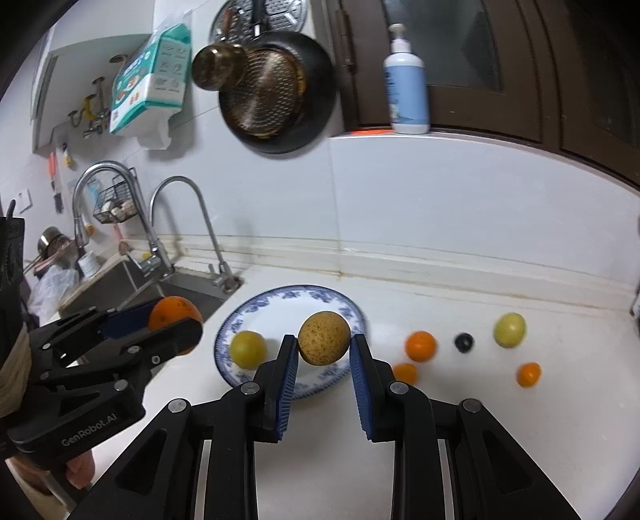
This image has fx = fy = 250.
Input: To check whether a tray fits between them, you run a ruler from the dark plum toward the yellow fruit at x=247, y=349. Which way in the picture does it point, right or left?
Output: left
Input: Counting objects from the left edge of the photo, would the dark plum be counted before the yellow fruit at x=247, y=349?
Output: no
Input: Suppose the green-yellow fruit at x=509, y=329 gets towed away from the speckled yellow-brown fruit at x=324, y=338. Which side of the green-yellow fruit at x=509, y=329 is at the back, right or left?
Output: left
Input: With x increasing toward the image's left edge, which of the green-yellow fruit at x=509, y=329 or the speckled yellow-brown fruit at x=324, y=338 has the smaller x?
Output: the green-yellow fruit
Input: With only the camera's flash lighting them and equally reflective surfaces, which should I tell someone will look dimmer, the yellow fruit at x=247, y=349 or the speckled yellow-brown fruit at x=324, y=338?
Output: the yellow fruit
